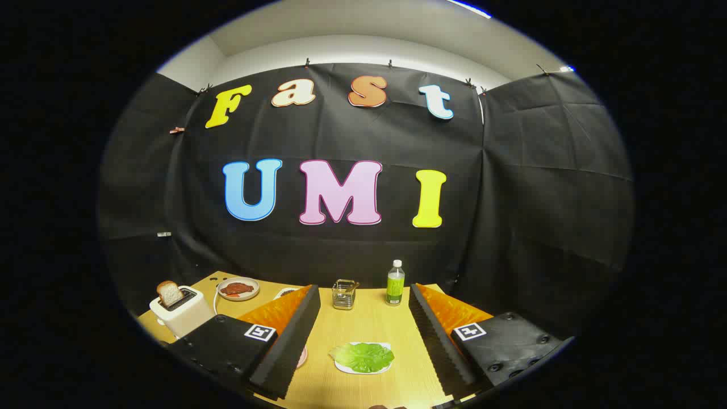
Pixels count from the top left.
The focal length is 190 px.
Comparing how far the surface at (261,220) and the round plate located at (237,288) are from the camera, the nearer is the round plate located at (237,288).
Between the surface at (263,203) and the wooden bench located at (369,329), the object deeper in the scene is the surface at (263,203).
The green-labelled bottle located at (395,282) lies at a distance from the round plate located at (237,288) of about 27.0 in.
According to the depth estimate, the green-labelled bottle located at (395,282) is 24.2 in from the camera.
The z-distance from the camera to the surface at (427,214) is 34.2 in.
